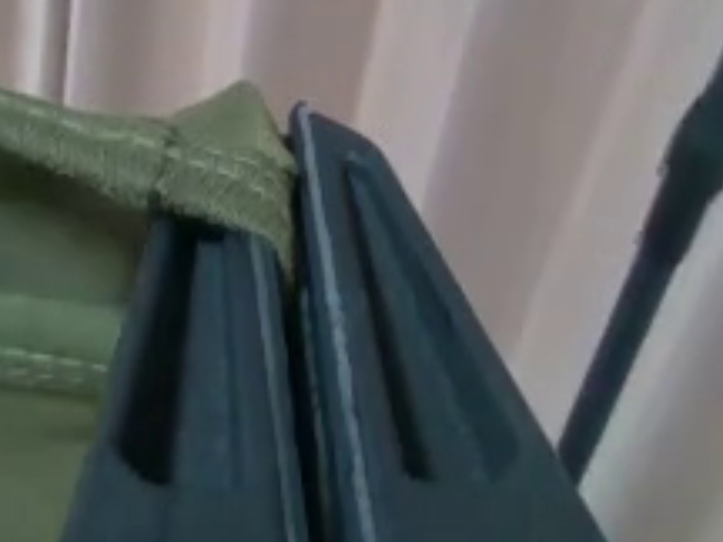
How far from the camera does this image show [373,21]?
835mm

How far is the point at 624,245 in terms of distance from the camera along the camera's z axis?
0.867 metres

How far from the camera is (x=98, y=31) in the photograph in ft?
3.098

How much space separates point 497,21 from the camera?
0.817m

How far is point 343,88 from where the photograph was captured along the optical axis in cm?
88.0

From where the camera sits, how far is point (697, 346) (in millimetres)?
897

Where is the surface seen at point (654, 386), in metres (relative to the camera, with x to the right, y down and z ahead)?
(0.230, 0.091, 0.932)

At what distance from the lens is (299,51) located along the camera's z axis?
0.876 meters

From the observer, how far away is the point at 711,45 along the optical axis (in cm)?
76.1

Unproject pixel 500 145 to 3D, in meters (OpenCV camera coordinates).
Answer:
(0.105, -0.099, 0.871)

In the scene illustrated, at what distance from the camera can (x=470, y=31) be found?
829mm

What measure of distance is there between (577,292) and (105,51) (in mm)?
453

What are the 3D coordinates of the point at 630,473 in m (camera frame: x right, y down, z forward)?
(0.224, 0.171, 0.991)
